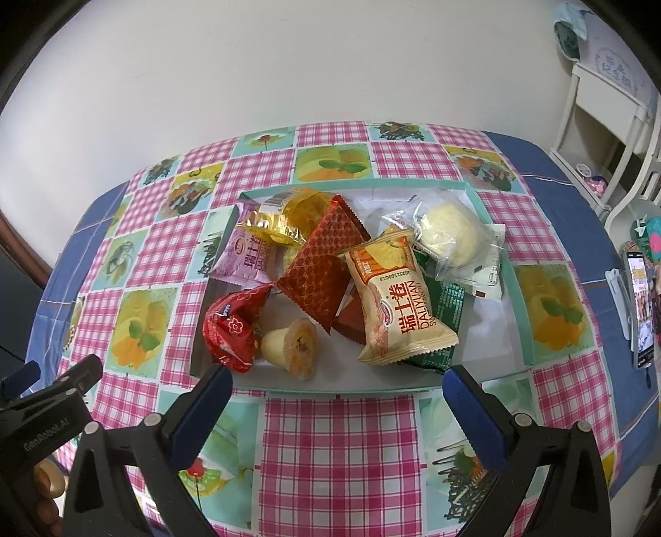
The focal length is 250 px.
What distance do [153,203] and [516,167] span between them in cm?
65.8

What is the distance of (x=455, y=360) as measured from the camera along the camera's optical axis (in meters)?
0.19

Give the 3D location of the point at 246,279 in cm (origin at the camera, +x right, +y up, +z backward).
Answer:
(-8.3, 1.1, -22.9)

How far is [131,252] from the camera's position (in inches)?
12.29

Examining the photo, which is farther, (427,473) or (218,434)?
(218,434)

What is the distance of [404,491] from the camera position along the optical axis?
5.47 inches

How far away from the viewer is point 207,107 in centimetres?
35.2

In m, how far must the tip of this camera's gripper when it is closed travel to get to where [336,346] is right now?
0.08

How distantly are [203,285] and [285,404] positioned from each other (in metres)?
0.16

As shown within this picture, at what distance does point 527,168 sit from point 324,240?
16.63 inches

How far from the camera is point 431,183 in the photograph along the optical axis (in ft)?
0.90

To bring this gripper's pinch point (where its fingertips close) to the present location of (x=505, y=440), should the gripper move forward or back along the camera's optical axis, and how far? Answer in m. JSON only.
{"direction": "back", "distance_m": 0.075}

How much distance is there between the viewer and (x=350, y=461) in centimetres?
15.9

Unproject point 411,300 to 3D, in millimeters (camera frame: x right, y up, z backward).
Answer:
(47, -6, -153)

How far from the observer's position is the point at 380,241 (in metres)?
0.19

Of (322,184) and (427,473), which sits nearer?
(427,473)

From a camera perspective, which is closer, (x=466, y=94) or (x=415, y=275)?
(x=415, y=275)

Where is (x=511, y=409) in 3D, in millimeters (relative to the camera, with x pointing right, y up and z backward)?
(152, -102, -163)

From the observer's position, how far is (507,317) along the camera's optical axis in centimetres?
19.9

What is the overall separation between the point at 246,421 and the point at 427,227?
8.67 inches

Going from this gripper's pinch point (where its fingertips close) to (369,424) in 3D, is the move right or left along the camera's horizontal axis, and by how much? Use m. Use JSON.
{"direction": "right", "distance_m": 0.025}

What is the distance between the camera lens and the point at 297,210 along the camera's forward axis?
8.46 inches

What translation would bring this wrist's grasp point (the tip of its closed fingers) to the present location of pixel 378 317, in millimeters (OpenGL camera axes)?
(27, 20, -35)

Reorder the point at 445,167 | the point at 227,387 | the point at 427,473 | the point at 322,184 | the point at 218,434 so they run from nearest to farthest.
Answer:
1. the point at 227,387
2. the point at 427,473
3. the point at 218,434
4. the point at 322,184
5. the point at 445,167

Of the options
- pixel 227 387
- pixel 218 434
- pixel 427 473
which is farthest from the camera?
pixel 218 434

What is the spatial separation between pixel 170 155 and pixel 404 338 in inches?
23.52

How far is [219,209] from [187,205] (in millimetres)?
75
